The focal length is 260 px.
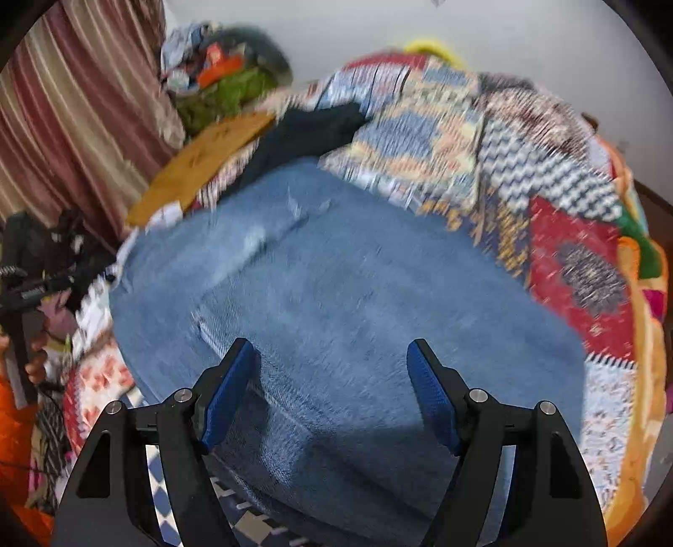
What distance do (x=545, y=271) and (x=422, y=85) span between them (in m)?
0.475

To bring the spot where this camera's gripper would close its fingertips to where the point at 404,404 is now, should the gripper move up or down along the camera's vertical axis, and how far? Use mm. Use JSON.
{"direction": "down", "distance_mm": 20}

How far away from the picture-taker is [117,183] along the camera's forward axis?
1.097 m

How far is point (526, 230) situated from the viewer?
9.10 inches

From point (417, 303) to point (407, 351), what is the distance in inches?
1.31

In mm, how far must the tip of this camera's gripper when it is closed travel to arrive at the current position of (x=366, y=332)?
20

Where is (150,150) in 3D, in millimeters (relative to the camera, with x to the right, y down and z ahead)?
(-1148, -825, 1224)

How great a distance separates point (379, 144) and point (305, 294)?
25.4 centimetres

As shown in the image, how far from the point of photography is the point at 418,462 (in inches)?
3.39

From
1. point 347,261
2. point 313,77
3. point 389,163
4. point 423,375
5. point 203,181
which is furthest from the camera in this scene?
point 313,77

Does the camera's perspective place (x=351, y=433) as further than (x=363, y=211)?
No

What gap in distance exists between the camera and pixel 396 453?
0.297ft

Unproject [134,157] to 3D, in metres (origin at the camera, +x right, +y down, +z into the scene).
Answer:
(-1.212, -0.759, 1.147)

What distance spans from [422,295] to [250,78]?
5.591 feet

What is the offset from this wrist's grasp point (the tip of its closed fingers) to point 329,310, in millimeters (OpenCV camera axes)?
(-1, -20, 8)

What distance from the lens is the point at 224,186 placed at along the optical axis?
1.475ft

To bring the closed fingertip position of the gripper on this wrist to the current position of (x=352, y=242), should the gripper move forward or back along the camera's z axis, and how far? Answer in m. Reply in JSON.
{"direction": "forward", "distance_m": 0.037}

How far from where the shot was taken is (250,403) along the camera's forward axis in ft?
0.364

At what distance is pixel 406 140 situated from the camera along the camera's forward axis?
291 mm

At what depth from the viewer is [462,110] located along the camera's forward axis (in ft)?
0.956

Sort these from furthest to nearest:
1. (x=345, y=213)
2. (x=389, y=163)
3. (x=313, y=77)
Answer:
1. (x=313, y=77)
2. (x=389, y=163)
3. (x=345, y=213)

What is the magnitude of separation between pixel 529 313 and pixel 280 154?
0.398 metres

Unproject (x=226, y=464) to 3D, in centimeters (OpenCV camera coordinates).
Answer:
(-5.2, 9.3, 9.9)

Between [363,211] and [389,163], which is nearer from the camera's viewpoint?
[363,211]

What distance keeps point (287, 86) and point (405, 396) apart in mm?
1898

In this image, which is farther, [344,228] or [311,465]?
[344,228]

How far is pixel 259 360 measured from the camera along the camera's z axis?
122 mm
